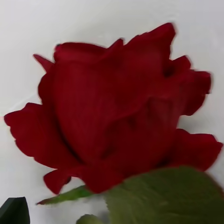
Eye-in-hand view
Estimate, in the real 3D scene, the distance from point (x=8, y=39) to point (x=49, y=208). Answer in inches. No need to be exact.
5 in
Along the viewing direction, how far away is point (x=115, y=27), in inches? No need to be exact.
5 in
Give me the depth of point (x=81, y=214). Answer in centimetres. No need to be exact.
12 cm
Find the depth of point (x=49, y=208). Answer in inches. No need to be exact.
5 in
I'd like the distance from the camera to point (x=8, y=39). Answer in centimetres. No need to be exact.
13 cm
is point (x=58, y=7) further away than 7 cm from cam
yes
